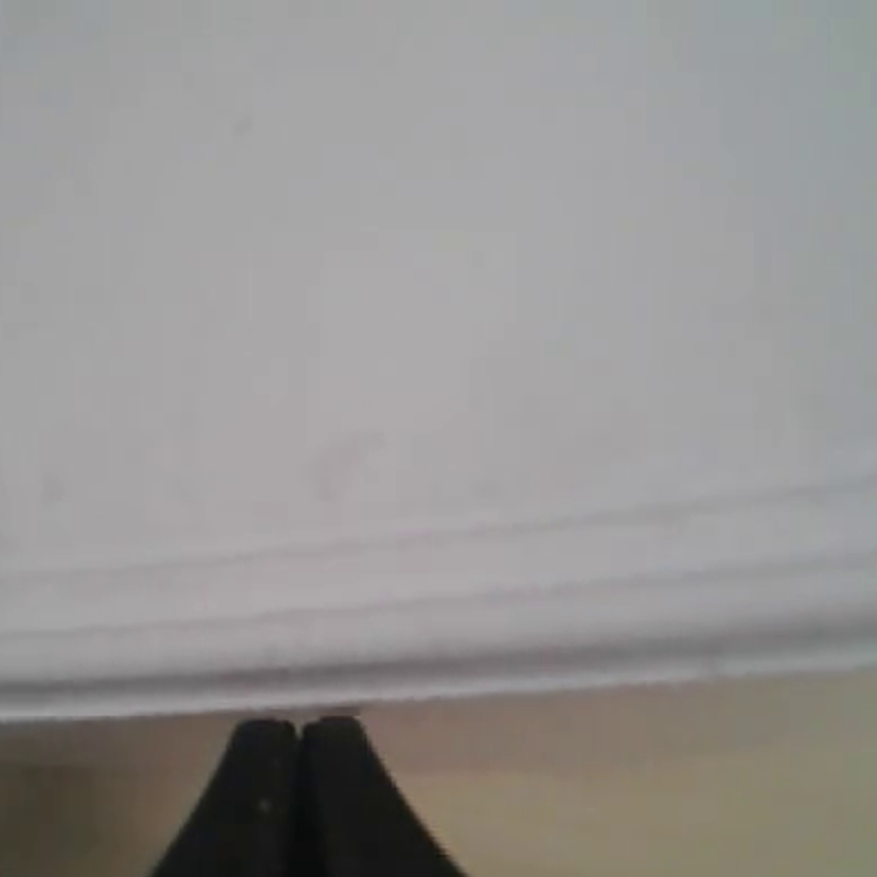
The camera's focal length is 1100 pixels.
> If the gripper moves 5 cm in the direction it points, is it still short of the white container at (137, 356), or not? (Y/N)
N
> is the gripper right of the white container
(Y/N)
Y
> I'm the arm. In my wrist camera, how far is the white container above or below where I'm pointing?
Up 4 cm
